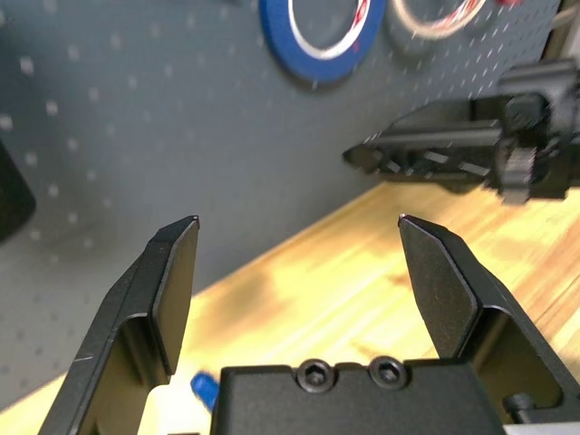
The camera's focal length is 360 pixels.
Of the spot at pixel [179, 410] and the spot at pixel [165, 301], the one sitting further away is the spot at pixel [179, 410].
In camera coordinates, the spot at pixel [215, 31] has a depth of 24.1 centimeters.
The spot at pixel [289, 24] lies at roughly 26.4 centimeters from the camera.
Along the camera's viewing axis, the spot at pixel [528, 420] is 6.1 centimeters out.
